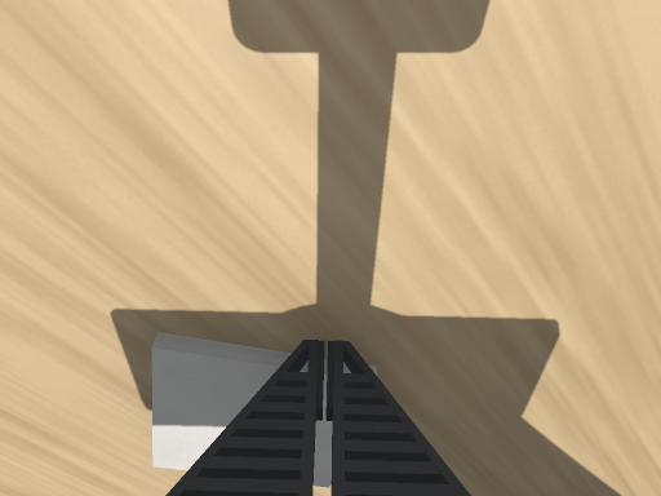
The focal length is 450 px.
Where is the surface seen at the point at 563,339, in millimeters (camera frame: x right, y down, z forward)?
(66, 26, 129)

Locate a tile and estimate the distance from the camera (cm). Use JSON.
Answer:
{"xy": [213, 397], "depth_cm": 13.7}

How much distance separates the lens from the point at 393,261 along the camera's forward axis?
0.113 meters

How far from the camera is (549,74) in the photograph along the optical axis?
0.283 ft

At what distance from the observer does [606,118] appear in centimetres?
9.1

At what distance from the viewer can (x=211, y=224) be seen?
0.107 m

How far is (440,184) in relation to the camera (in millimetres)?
100

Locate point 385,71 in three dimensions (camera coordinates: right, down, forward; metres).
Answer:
(0.010, -0.033, 0.086)

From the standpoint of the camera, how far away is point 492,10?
80 millimetres

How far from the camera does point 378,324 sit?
0.126m

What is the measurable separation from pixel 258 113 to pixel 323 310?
5.6 cm

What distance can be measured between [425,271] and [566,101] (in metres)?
0.049

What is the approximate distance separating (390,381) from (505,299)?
0.045m

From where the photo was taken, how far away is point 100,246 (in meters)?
0.111
